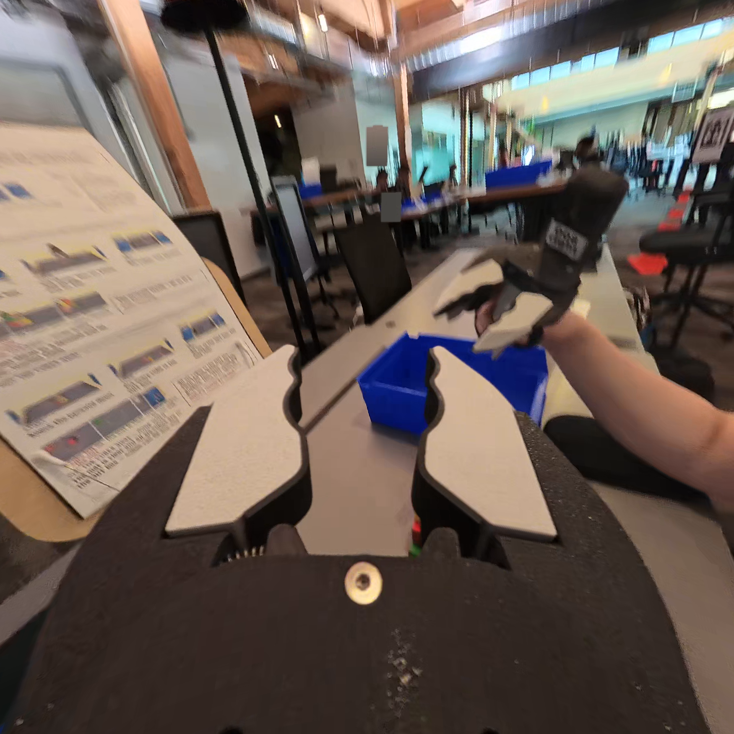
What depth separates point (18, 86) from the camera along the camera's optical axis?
2.602 meters

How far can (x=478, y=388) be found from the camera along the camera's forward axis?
0.101 metres

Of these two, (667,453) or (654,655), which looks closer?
(654,655)

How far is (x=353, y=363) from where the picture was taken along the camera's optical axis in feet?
2.678

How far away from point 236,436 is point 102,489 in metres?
0.364

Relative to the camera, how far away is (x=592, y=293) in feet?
3.567

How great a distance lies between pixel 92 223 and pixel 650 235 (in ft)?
8.983

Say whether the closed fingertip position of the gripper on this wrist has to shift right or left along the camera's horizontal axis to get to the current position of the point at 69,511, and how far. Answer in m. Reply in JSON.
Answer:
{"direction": "left", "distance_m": 0.295}

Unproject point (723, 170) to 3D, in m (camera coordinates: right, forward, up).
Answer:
(2.787, 2.405, 1.533)

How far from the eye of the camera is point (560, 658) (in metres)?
0.042

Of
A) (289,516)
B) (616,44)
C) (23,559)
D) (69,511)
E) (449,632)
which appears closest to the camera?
(449,632)

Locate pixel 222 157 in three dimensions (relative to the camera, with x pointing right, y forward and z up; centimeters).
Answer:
(-220.1, 469.6, 319.8)

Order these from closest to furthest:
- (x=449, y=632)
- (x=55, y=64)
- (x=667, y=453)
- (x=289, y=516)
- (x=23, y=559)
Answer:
1. (x=449, y=632)
2. (x=289, y=516)
3. (x=667, y=453)
4. (x=23, y=559)
5. (x=55, y=64)

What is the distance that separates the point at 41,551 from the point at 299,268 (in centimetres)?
160.8

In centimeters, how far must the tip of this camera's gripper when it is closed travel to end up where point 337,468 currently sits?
41.1

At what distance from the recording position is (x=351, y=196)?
8.613 feet

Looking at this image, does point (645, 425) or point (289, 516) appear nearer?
point (289, 516)

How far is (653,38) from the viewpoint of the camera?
4.545 metres

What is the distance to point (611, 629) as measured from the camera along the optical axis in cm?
4.8

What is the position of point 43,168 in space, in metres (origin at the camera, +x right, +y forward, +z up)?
(-0.390, 0.372, 0.240)

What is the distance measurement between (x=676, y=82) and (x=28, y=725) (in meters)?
8.120

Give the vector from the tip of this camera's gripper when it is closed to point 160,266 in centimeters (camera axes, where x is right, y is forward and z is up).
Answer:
(-27.8, 27.2, 12.8)

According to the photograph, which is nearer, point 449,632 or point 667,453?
point 449,632

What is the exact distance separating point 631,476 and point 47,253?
0.755m

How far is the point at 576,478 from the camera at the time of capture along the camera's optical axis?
7.2cm

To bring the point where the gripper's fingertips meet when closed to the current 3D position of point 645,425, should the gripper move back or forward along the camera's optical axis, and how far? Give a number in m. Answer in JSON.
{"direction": "forward", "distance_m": 0.232}

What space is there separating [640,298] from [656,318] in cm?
84.2
